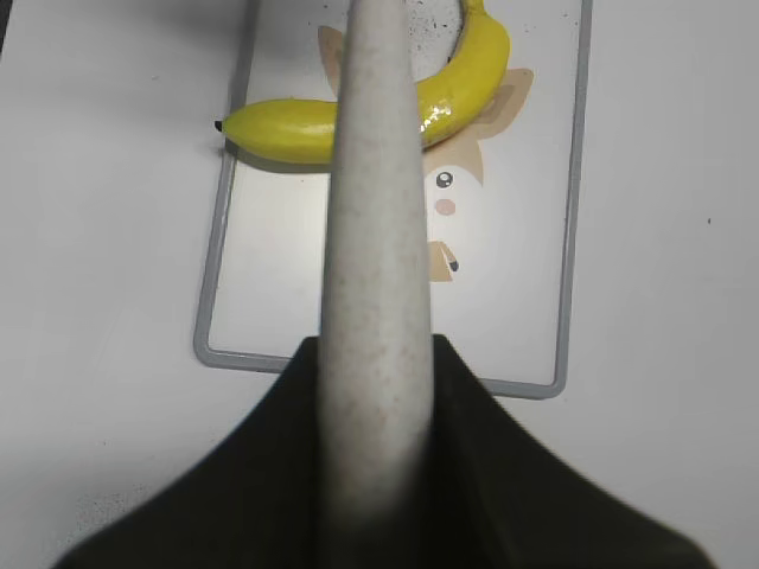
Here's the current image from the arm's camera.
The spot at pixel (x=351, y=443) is 25.0 centimeters above the table.
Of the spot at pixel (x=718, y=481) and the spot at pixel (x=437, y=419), the spot at pixel (x=718, y=481) is lower.
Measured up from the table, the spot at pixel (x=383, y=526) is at 25.1 centimeters.
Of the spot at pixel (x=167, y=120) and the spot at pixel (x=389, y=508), the spot at pixel (x=389, y=508) is higher.
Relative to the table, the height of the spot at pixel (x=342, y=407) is 24.8 centimeters.
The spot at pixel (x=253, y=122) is 3.5 centimeters above the table.
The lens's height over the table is 34.0 centimeters.
